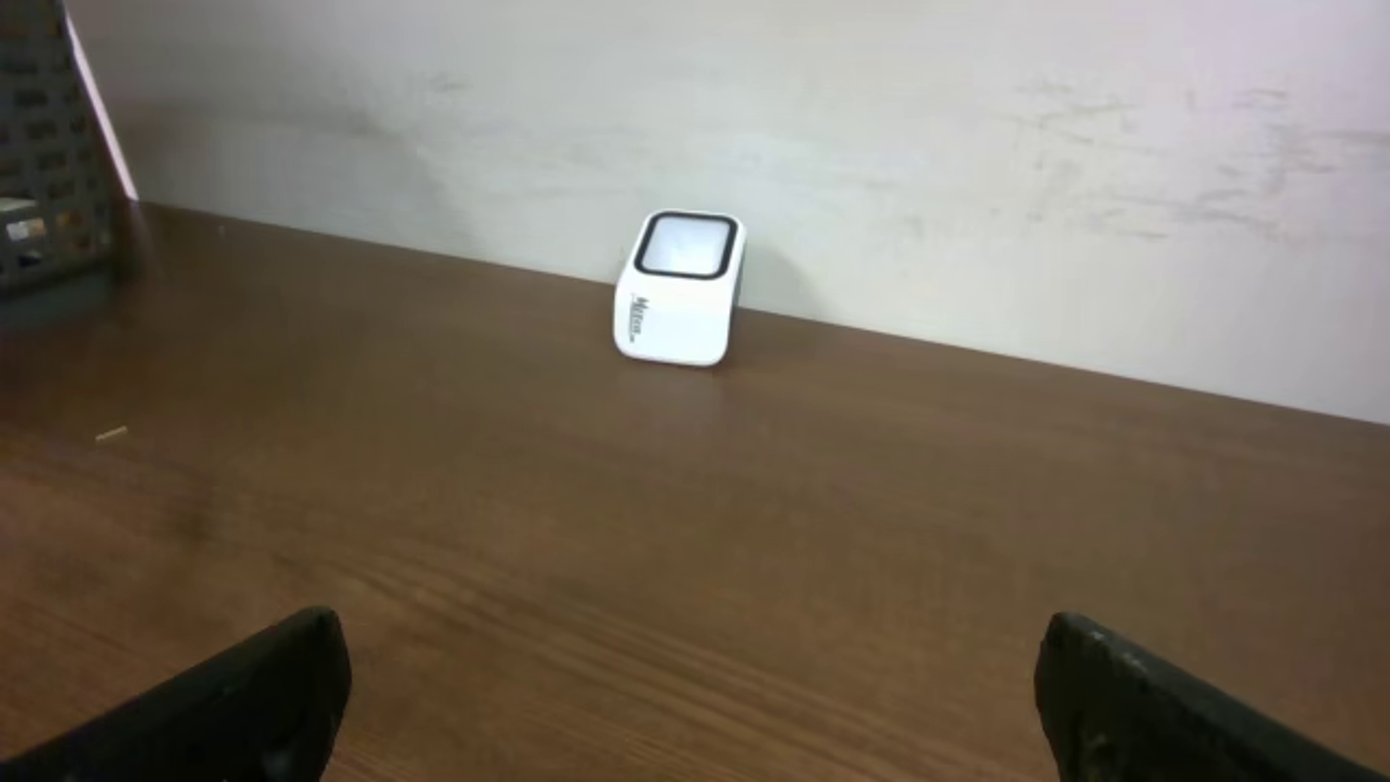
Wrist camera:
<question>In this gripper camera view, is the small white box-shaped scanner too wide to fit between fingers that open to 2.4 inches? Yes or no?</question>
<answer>yes</answer>
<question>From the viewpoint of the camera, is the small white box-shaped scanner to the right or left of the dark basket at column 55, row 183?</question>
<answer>right</answer>
